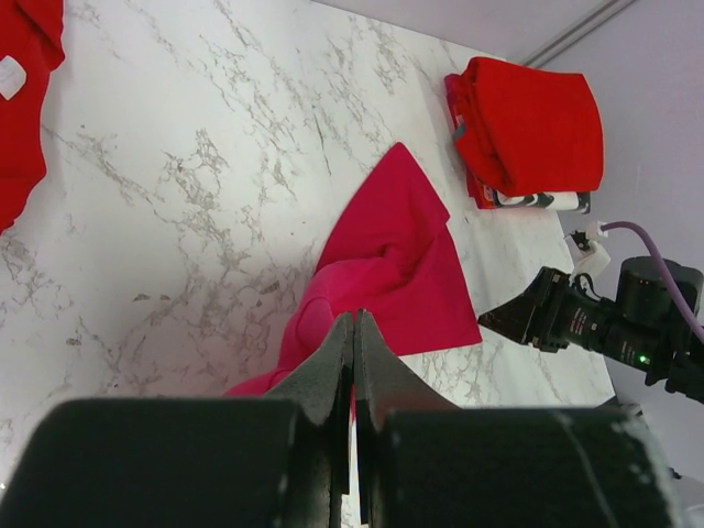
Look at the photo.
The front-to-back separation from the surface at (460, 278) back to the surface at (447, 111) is 0.11 m.
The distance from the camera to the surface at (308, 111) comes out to 0.55 m.
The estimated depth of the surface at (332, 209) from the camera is 0.54 m.
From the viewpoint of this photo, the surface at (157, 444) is 0.03 m away.
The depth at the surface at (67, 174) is 0.38 m.
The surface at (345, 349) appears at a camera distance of 0.11 m.
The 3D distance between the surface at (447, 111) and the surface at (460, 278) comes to 0.30 m.
